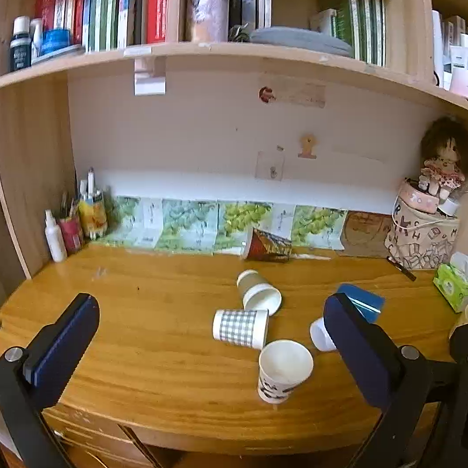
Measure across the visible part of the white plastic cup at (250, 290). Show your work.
Physical span ≈ 10.0 cm
Opposite edges: (237, 278), (275, 312)
Span in the image = √((275 − 237)² + (312 − 278)²) = 51 px
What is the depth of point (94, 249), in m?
0.672
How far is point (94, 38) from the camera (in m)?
0.415
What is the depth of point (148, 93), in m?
0.613
